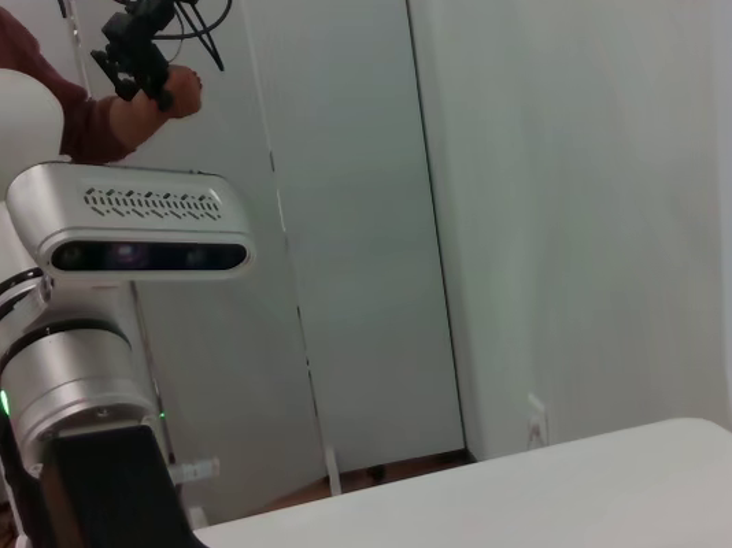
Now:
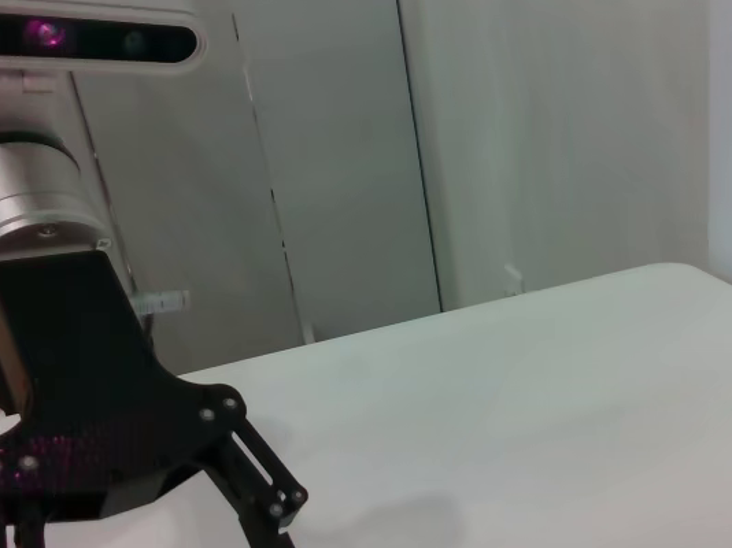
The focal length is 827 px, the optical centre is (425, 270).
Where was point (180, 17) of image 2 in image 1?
[235, 236]
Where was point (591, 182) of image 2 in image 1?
[612, 321]
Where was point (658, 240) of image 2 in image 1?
[679, 383]
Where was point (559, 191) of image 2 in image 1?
[581, 327]
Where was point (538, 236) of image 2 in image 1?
[560, 369]
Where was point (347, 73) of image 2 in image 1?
[376, 204]
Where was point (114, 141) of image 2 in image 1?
hidden
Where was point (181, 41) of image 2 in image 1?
[234, 254]
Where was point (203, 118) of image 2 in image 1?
hidden
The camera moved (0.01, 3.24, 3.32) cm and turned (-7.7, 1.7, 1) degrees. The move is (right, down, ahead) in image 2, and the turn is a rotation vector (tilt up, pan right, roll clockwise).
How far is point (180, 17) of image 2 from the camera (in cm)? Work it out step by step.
Same point in image 1: (235, 236)
Lens distortion: small
Corrected for the turn = (235, 236) rotated by (7.7, -1.7, -1) degrees = (204, 126)
Shift in y = 126 - 17 = 109 px
Pixels from centre = 126 - 270 = -144 px
Depth = (focal length * move down - pixels from centre * move ahead) / shift = (827 * 3.24 - (-144) * 3.32) / 109 = (2679.48 - (-478.08)) / 109 = 3157.56 / 109 = 29.0 cm
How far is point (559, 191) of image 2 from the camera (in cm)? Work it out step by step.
Same point in image 1: (581, 327)
Lens distortion: small
Corrected for the turn = (581, 327) rotated by (7.7, -1.7, -1) degrees = (556, 213)
Shift in y = 213 - 191 = 22 px
Pixels from centre = 213 - 270 = -57 px
Depth = (focal length * move down - pixels from centre * move ahead) / shift = (827 * 3.24 - (-57) * 3.32) / 22 = (2679.48 - (-189.24)) / 22 = 2868.72 / 22 = 130.4 cm
